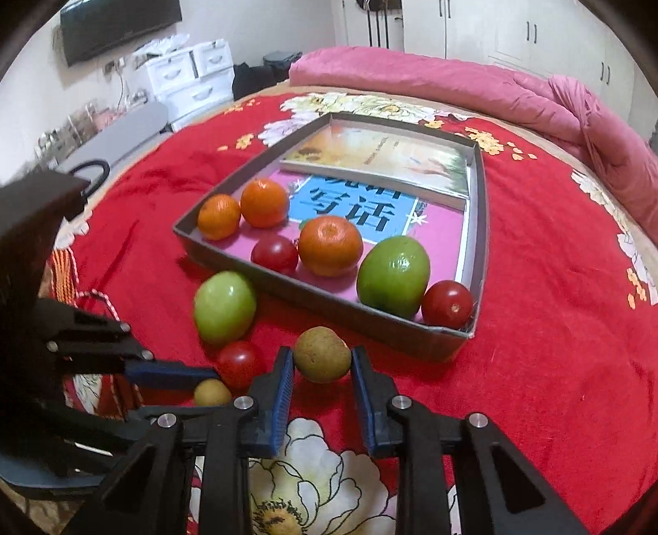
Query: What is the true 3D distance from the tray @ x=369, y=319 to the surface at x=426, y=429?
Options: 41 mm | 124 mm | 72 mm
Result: 72 mm
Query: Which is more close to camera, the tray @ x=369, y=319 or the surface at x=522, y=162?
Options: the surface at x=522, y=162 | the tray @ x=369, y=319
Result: the tray @ x=369, y=319
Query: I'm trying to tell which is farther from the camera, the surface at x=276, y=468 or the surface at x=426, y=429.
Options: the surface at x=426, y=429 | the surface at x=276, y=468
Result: the surface at x=276, y=468
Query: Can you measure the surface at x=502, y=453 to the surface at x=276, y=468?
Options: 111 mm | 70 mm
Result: 111 mm
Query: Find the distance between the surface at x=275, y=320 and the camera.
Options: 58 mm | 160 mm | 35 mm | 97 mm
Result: 160 mm
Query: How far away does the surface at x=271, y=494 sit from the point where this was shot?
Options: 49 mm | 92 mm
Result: 92 mm
